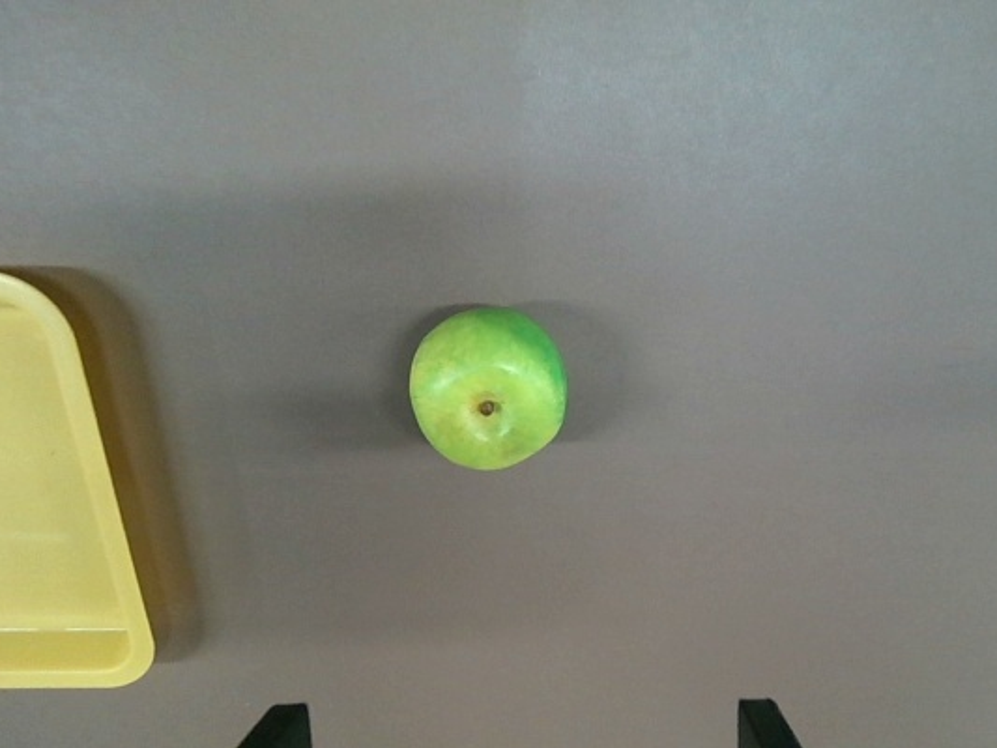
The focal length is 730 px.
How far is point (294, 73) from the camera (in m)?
0.353
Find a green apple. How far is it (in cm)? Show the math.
Position in the image: (489, 388)
Edges: (458, 312), (517, 462)
Span in the image = √((517 - 458)² + (462 - 312)²) = 161 px
Physical span ≈ 8.0 cm
Distance from the camera = focal length × physical span / span in the image = 730 × 8.0 / 161 = 36.3 cm
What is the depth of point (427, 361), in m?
0.350
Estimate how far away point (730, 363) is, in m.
0.412
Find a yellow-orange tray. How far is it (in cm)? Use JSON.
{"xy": [55, 655], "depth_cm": 46.5}
